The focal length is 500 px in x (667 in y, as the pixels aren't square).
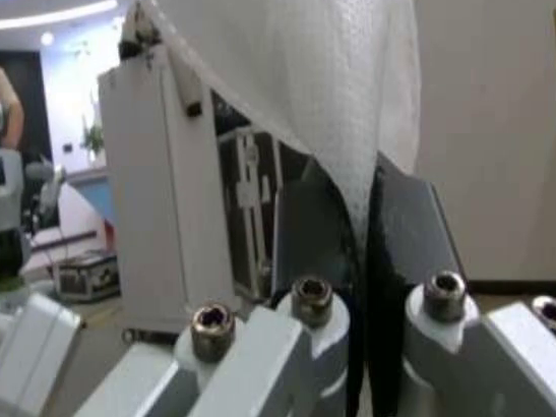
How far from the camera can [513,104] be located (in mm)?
1864

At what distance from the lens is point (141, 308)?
2.329m

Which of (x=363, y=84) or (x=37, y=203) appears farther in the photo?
(x=37, y=203)

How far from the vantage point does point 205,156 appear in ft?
7.363

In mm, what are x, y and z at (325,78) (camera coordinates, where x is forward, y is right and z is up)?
(118, 12, 24)

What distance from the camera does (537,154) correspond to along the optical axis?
6.021 ft

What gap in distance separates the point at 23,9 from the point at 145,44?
418.5cm

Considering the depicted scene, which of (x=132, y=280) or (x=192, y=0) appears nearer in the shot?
(x=192, y=0)

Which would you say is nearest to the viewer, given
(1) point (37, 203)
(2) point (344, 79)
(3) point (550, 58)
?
(2) point (344, 79)

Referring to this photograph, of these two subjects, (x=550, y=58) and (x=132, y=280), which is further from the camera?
(x=132, y=280)

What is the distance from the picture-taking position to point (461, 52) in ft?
6.436

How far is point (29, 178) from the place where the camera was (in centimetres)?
296.0

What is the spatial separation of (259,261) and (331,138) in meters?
2.435

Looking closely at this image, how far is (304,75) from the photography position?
120 millimetres

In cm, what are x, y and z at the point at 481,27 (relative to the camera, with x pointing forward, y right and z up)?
(189.8, 80.7, 53.8)

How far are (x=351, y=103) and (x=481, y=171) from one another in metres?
2.026

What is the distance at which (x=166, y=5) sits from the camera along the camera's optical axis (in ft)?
0.453

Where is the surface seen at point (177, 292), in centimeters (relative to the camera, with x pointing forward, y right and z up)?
(216.0, -42.8, -26.7)

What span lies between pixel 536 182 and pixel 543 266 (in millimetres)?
248

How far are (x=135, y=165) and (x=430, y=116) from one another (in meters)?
1.310

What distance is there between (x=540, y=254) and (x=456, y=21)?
30.15 inches

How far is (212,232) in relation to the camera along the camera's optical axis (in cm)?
226.0

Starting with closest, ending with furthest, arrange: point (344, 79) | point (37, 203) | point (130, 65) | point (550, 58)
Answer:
point (344, 79), point (550, 58), point (130, 65), point (37, 203)
